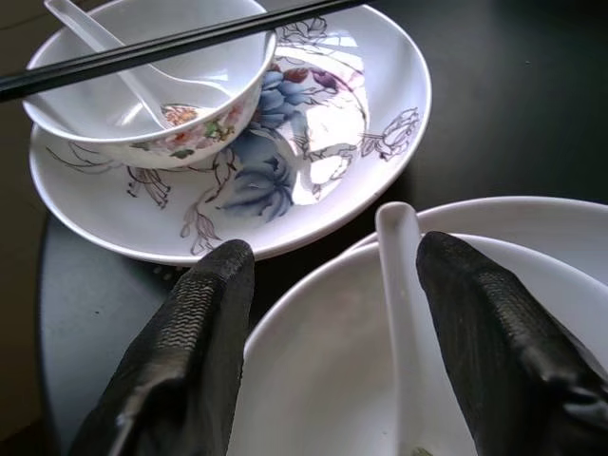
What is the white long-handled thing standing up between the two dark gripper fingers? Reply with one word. Spoon
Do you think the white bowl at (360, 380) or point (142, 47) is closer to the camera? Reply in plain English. Between the white bowl at (360, 380) and point (142, 47), the lens is nearest to the white bowl at (360, 380).
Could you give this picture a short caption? A robot gripper reaches toward white tableware on a dark round-edged table.
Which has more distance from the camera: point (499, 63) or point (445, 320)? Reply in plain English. Between point (445, 320) and point (499, 63), the one lying at greater depth is point (499, 63).
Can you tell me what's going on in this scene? Two dark, textured gripper fingers reach in over white dishes on a dark table, with a white spoon between them. Behind them, a small bowl with its own spoon sits on a larger dish decorated with blue and purple flowers. A thin black stick crosses the top left of the view.
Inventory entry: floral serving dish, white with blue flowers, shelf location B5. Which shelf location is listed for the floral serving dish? The floral serving dish is listed at shelf location B5.
